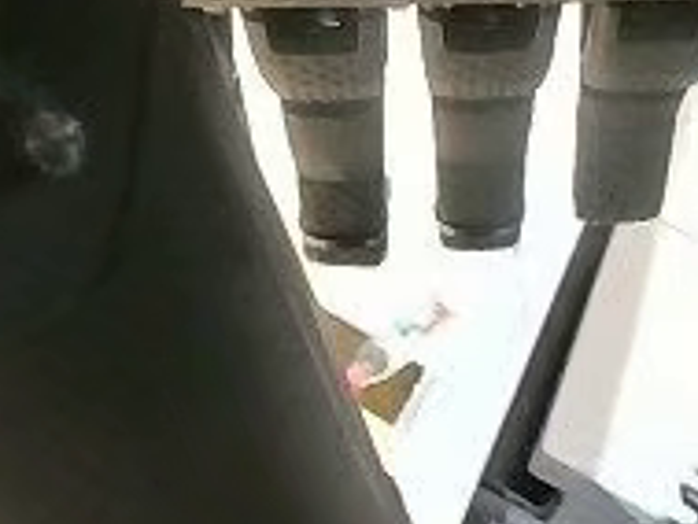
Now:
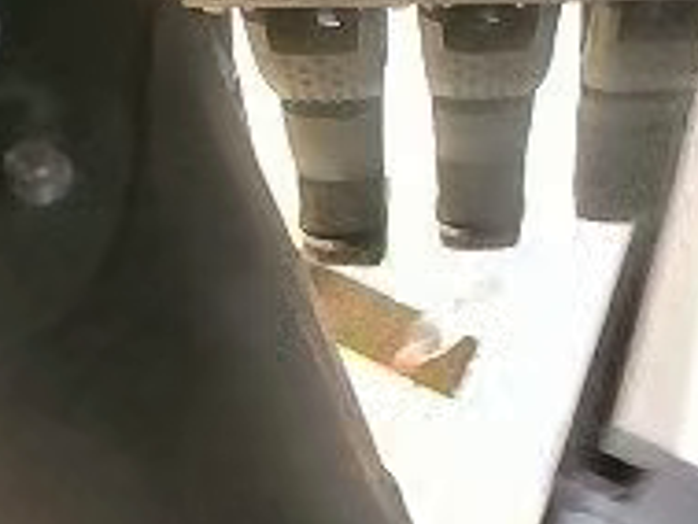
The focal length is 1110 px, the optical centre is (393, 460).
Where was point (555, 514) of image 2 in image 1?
out of view
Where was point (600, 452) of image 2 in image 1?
[526, 472]
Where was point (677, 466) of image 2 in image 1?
[591, 489]
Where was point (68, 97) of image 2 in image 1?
on the gripper
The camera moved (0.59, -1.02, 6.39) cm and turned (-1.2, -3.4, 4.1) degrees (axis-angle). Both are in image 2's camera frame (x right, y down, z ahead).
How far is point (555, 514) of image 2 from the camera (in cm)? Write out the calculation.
In image 1: out of view, so can't triangulate
Depth by eye ≈ 56.7 cm
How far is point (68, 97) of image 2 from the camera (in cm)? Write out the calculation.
In image 1: it moves with the camera, so can't triangulate
Depth by eye ≈ 5.3 cm
